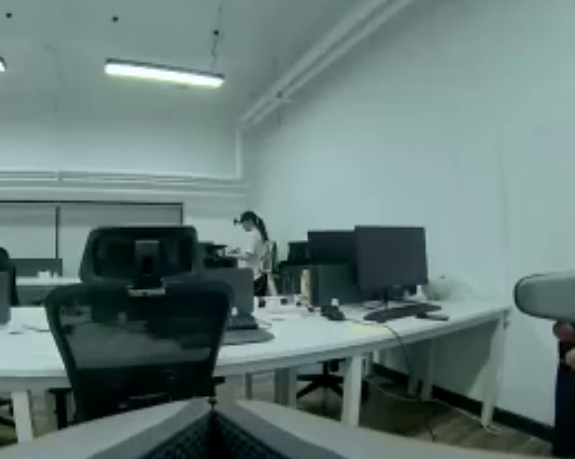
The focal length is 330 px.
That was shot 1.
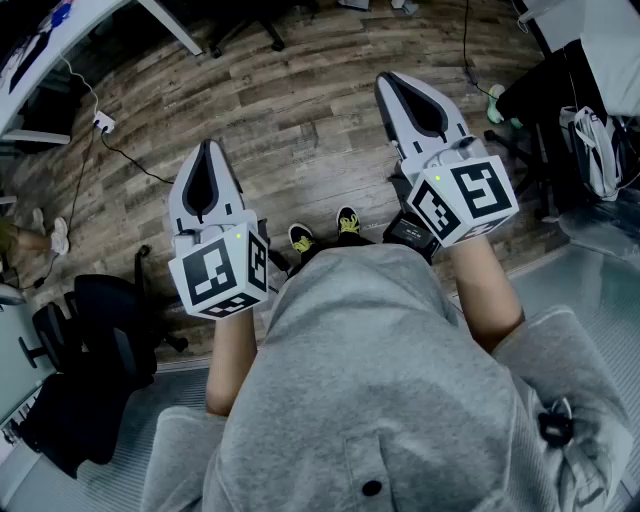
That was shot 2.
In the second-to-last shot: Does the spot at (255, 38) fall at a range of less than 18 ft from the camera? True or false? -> True
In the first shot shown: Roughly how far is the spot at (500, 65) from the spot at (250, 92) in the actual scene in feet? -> 11.3
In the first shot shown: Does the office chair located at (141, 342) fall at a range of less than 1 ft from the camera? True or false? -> False
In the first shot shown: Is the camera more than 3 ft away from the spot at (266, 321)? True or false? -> True
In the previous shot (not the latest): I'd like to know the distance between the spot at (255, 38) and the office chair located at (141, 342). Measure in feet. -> 12.2
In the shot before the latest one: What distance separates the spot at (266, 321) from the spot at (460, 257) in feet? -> 5.0
